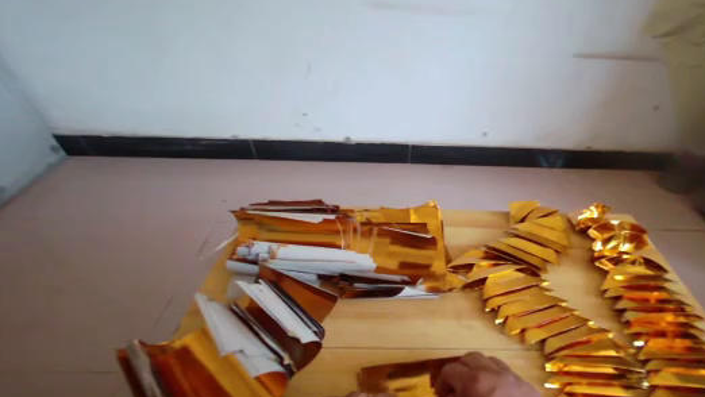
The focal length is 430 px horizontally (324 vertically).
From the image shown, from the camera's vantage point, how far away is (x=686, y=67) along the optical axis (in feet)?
4.334

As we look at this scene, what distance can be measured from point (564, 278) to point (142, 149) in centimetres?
173.0

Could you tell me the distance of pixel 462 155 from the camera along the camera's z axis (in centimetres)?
179.7

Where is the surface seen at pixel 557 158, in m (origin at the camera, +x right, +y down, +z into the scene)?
(0.978, -0.258, 1.908)

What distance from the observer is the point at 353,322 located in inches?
18.57

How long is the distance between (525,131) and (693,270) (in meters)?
0.870

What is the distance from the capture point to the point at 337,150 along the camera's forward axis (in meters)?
1.753

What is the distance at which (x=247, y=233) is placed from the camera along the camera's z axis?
0.602 meters

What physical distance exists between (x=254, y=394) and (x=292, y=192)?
1.357 meters

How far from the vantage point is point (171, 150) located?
1.788m

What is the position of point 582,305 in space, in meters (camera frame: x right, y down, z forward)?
(0.269, 0.166, 0.455)

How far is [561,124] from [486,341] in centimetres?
144.2

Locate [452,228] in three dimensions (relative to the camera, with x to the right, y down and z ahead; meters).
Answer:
(0.145, 0.057, 0.591)

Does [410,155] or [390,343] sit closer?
[390,343]

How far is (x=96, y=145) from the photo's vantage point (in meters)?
1.847

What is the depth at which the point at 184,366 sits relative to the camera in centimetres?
39.3

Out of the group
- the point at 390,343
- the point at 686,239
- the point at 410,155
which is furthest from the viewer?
the point at 410,155

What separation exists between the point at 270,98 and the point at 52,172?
0.939 m

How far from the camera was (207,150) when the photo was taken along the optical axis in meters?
1.756

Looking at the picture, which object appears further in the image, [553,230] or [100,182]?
[100,182]

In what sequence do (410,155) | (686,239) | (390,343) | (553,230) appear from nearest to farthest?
(390,343), (553,230), (686,239), (410,155)

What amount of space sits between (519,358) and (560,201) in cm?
128.5
